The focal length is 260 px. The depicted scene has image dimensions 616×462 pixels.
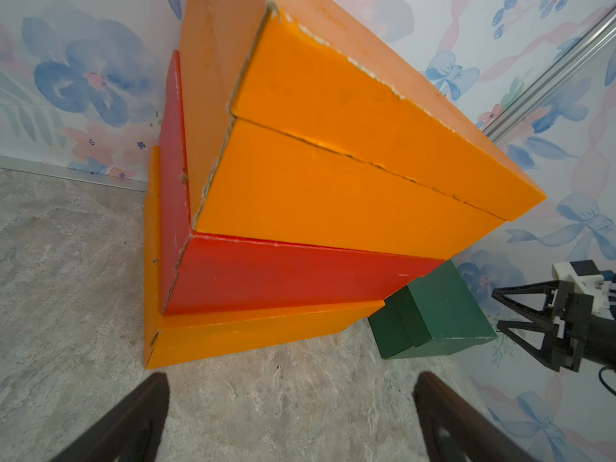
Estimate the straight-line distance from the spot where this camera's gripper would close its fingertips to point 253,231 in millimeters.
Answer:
101

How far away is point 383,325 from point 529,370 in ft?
1.228

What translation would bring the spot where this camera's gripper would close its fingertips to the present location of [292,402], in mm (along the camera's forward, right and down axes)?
(275, -19, 180)

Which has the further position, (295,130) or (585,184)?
(585,184)

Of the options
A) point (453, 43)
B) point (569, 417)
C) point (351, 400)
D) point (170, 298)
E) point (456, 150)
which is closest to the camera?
point (456, 150)

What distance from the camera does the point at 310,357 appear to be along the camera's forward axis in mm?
428

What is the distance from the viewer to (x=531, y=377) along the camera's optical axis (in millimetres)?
603

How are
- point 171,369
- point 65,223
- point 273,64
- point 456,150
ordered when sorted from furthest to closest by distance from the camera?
point 65,223, point 171,369, point 456,150, point 273,64

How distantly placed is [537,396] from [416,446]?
1.157ft

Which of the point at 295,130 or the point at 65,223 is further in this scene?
the point at 65,223

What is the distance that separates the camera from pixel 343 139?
0.138m

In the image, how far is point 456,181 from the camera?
208 millimetres

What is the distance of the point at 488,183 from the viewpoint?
0.227 meters

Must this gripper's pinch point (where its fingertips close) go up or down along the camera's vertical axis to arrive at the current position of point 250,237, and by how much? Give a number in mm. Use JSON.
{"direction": "up", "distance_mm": 47}

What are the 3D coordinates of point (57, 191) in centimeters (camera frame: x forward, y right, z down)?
(35.3, -36.2, -5.3)

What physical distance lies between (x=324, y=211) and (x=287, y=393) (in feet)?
0.996

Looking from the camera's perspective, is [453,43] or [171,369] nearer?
[171,369]

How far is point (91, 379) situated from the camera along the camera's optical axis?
26.3cm

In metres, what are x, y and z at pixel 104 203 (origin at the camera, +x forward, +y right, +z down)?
(0.383, -0.315, -0.039)

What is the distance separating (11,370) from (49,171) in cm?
26.6

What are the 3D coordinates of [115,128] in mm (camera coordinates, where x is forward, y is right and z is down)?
(384, -297, -147)

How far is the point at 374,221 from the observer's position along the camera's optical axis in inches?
8.54

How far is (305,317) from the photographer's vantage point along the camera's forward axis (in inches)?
13.23

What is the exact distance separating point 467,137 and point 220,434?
37.6 centimetres

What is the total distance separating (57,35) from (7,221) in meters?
0.219

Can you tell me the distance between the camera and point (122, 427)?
0.066 metres

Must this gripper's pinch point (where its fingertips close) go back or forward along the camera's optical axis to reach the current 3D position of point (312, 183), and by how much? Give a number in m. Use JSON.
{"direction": "forward", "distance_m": 0.063}
